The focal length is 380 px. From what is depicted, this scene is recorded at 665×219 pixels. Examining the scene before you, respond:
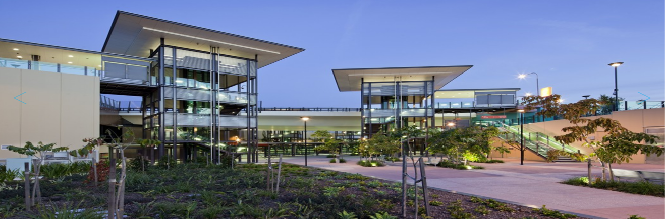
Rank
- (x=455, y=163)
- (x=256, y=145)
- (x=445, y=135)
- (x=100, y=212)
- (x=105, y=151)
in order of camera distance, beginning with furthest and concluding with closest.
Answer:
(x=105, y=151) > (x=256, y=145) > (x=455, y=163) > (x=445, y=135) > (x=100, y=212)

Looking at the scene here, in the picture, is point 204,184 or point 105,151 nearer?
point 204,184

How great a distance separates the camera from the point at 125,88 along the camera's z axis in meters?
27.0

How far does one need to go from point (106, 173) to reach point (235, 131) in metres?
31.3

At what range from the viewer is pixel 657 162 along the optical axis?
947 inches

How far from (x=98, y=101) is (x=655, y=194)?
25555 mm

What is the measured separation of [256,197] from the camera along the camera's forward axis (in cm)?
930

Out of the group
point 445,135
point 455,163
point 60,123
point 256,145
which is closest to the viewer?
point 445,135

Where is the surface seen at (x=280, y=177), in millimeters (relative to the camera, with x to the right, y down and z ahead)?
(-1934, 2547, 14352)

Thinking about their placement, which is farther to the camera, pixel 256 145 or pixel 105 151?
pixel 105 151

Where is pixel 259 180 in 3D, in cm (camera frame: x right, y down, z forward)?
(-239, 233, 1248)

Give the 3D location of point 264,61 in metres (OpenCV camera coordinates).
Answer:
(-5.62, -3.97, 31.80)

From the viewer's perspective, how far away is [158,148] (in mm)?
26828

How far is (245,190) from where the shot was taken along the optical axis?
10.7m

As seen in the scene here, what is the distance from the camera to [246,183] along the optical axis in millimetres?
12039

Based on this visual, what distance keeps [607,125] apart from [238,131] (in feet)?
90.6

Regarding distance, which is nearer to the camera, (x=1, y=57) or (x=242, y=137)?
(x=1, y=57)

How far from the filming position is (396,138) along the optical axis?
40.0ft

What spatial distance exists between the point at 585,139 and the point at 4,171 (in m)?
21.7

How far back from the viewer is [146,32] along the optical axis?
24156 mm

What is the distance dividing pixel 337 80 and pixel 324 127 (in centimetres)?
1192

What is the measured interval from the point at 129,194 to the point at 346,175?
9.64m

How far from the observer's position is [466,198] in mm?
10758
